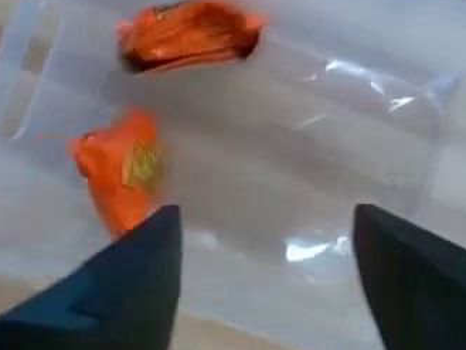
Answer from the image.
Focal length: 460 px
If a tool sits on the left side of the orange wrapper seen at [115, 153] in the camera's view and pushes it sideways, will the orange wrapper seen at [115, 153] move away from the gripper? no
Numbering them 1 and 2 from the right in this photo, which gets number 1, the orange-wrapped candy seen at [193, 31] or the orange wrapper seen at [115, 153]? the orange-wrapped candy
